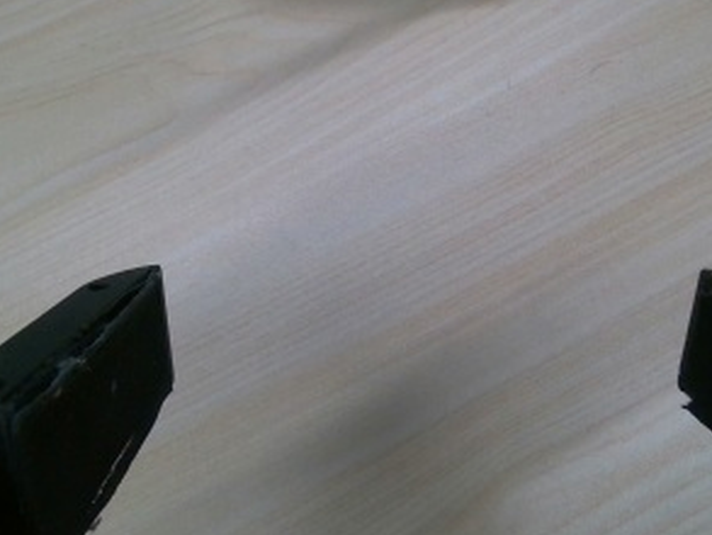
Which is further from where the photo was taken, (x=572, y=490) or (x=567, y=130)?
(x=567, y=130)

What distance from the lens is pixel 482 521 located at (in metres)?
0.14

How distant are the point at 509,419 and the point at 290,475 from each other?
63 millimetres

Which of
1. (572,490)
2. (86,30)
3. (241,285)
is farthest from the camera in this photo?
(86,30)

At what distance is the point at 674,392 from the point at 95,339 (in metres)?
0.15

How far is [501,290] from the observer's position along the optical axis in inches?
6.16

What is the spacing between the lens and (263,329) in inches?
6.25

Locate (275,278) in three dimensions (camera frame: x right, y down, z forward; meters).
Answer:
(-0.024, 0.003, 0.163)

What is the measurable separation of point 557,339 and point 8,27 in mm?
219

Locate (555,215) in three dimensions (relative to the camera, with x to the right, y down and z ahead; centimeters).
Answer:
(6.2, -1.6, 16.1)

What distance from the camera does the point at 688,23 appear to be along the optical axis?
0.18 metres

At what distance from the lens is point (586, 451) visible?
0.14 metres

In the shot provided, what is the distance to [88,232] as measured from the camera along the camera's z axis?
171 mm

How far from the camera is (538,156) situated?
0.547 ft

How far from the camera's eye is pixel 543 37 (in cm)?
17.8

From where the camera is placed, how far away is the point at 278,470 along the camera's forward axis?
0.15 meters

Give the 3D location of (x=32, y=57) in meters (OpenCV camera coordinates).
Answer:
(-0.115, -0.075, 0.190)

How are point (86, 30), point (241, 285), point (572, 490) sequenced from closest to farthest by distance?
point (572, 490) < point (241, 285) < point (86, 30)

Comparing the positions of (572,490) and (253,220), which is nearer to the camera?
(572,490)

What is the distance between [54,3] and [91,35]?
0.070 ft

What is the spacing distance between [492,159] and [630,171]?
1.73 inches
